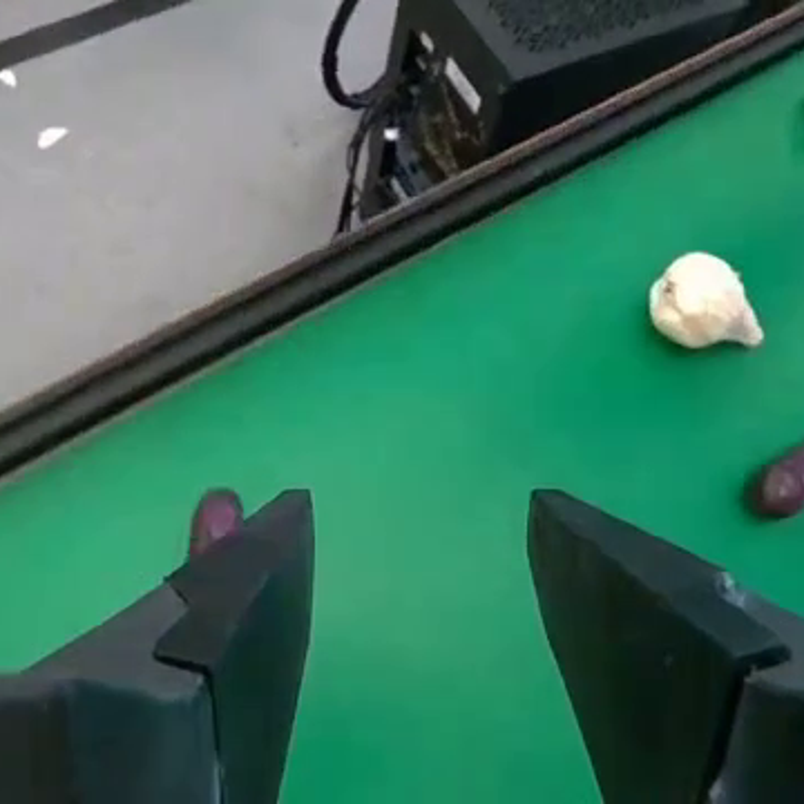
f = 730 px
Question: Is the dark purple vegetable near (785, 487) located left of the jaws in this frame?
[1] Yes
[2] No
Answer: [2] No

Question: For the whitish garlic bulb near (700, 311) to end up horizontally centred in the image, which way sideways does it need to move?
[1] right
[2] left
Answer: [2] left

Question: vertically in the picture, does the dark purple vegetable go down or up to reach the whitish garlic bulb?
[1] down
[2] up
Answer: [2] up

